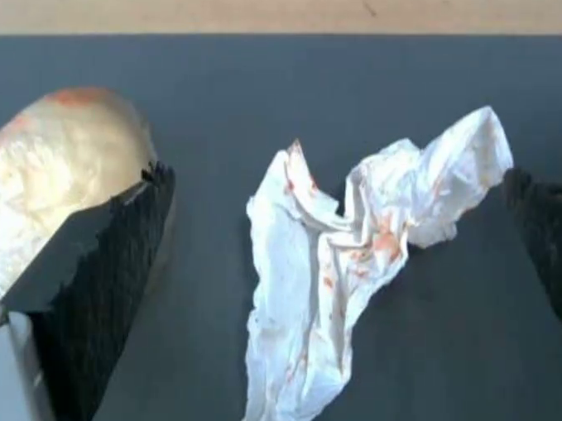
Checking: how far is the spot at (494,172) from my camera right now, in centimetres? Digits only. 14
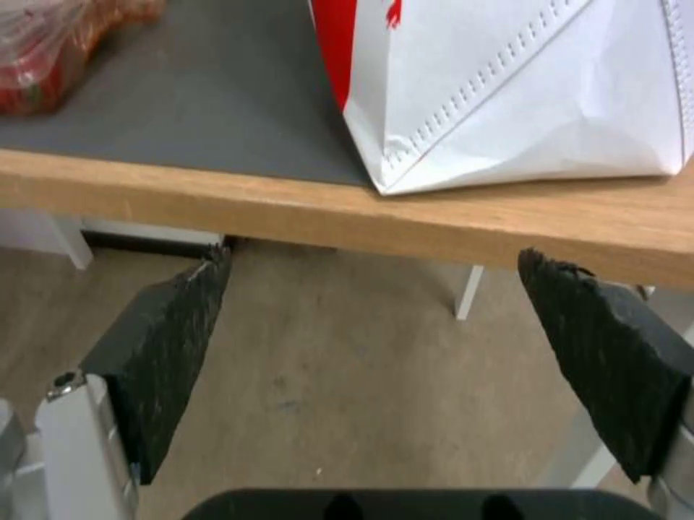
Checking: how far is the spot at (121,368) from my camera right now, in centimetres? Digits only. 7
